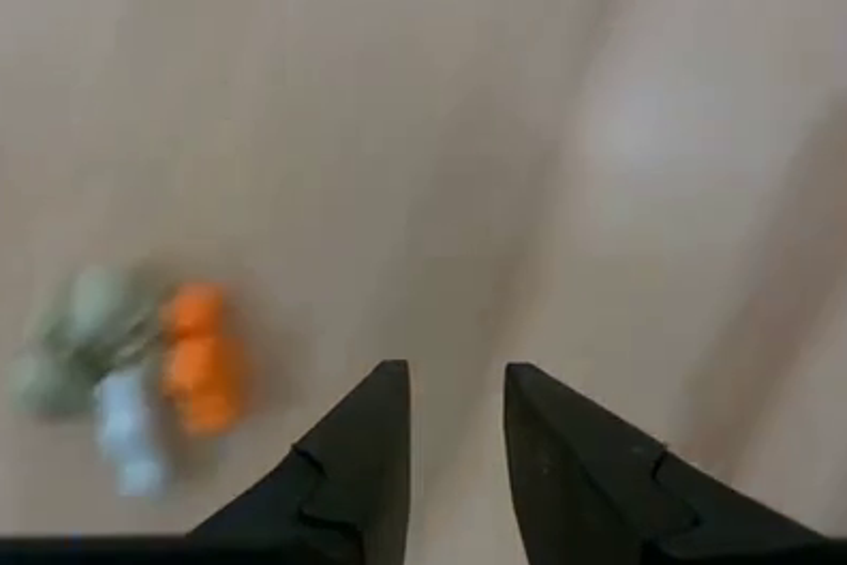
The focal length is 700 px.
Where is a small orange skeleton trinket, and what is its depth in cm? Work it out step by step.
Location: (202, 382)
Endpoints: (203, 283), (203, 433)
Apparent size = 433 − 283 = 150 px
Actual size ≈ 3.8 cm
Depth = focal length × actual size / apparent size = 700 × 3.8 / 150 = 17.7 cm
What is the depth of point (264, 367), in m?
0.184
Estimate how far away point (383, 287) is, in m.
0.179
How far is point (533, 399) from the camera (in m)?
0.090
